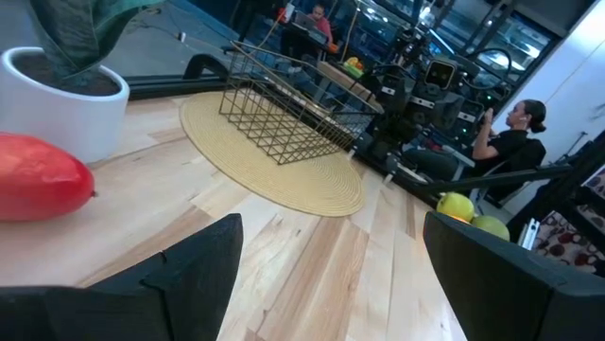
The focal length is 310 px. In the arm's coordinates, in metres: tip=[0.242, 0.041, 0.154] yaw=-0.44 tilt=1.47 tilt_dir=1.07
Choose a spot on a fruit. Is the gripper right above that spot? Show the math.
Fruit: at (47, 181)
Spot straight below the gripper: below the picture
Gap right in the picture ≈ -0.151 m
Gap up in the picture ≈ 0.099 m
Picture right, in the arm's axes = (cos(yaw), sin(yaw)) = (cos(-0.44), sin(-0.44)) = (0.905, -0.426)
Picture up, in the arm's axes = (-sin(yaw), cos(yaw)) = (0.426, 0.905)
Move = gap right * picture right + gap up * picture up = -0.151 * (0.905, -0.426) + 0.099 * (0.426, 0.905) = (-0.094, 0.154) m
Goal = tip + move = (0.242, 0.041) + (-0.094, 0.154) = (0.148, 0.195) m
Distance to move = sqrt((-0.094)^2 + 0.154^2) = 0.180 m
Lined up (within 0.02 m)? 0.180 >= 0.02, so no
